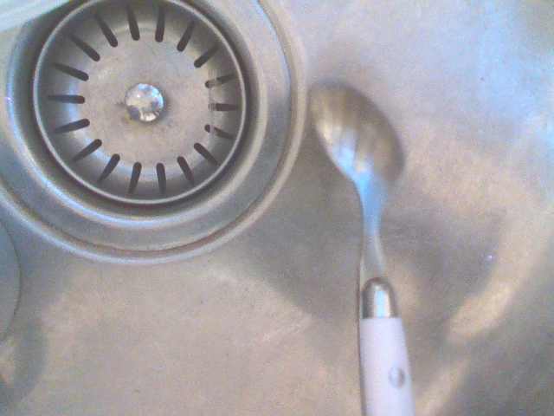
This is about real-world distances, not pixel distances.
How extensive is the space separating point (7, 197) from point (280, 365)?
0.124 meters

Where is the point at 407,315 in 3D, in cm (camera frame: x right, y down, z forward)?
(5.4, 4.7, 22.1)

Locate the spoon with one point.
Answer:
[369,183]

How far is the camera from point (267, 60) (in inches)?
7.68

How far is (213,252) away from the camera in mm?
208

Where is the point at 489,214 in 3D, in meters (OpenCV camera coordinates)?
(0.086, 0.004, 0.216)

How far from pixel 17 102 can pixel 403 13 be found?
0.473ft

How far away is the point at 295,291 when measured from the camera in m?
0.214

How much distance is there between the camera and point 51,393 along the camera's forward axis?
21.0cm

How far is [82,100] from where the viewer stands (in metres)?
0.194

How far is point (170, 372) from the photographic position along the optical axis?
21.4 centimetres

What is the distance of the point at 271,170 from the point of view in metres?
0.204

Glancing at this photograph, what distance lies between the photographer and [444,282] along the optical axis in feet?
0.722

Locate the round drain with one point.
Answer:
(142, 104)

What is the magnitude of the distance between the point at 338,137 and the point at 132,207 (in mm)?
84

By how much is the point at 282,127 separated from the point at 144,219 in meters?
0.064
